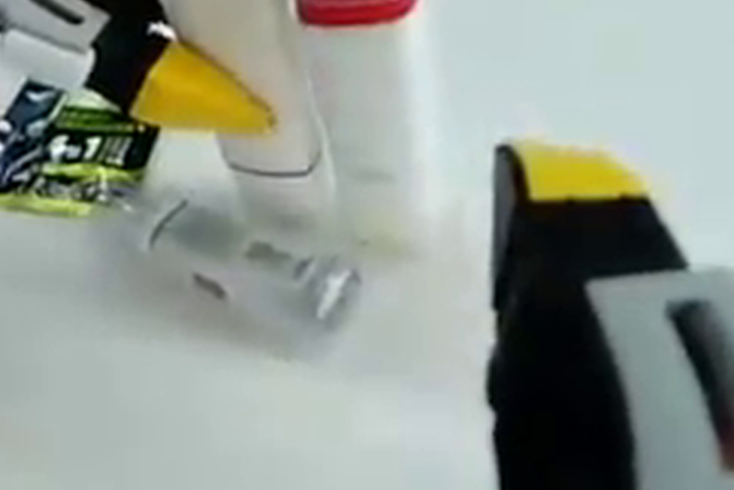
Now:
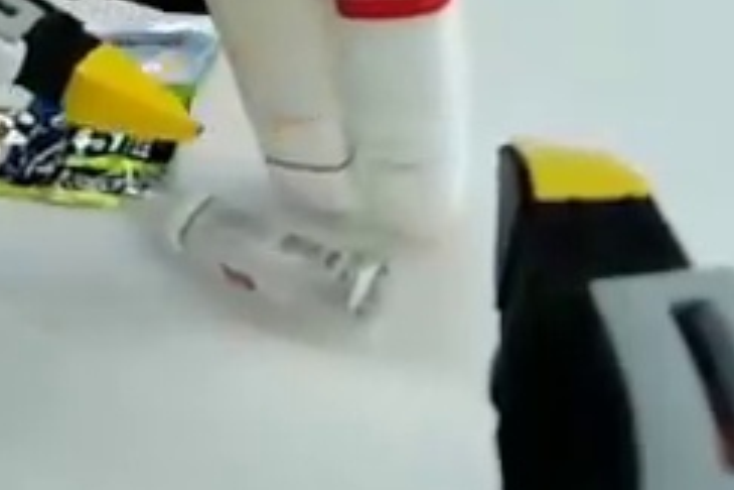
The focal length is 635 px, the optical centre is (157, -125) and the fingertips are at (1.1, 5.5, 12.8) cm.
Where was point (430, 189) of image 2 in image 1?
[399, 196]
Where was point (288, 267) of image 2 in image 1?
[256, 275]
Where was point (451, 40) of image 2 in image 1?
[417, 47]
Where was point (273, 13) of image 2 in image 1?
[231, 20]
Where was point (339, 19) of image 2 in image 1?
[301, 26]
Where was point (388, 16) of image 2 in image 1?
[350, 23]
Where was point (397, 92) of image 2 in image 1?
[361, 99]
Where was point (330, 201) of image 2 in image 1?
[297, 208]
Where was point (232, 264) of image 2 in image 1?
[203, 273]
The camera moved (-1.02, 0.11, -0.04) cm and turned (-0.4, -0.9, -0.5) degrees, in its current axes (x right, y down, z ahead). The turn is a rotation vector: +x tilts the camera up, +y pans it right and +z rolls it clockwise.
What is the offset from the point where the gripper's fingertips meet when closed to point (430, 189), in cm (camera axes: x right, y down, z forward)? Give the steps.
In image 1: (399, 196)
Lens distortion: too large to triangulate
Depth ≈ 19.5 cm
Right of the camera ≈ 9.9 cm
Down from the camera ≈ 11.4 cm
From the fingertips = (right, down, depth) − fingertips = (9.9, 11.4, 19.5) − (1.1, 5.5, 12.8) = (8.8, 5.9, 6.7) cm
If I closed now, would that point be between the fingertips? no
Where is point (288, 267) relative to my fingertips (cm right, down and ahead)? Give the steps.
In image 1: (256, 275)
Lens distortion: too large to triangulate
Depth ≈ 19.5 cm
Right of the camera ≈ 4.8 cm
Down from the camera ≈ 14.2 cm
From the fingertips = (right, down, depth) − fingertips = (4.8, 14.2, 19.5) − (1.1, 5.5, 12.8) = (3.7, 8.7, 6.7) cm
If I closed now, would that point be between the fingertips? no
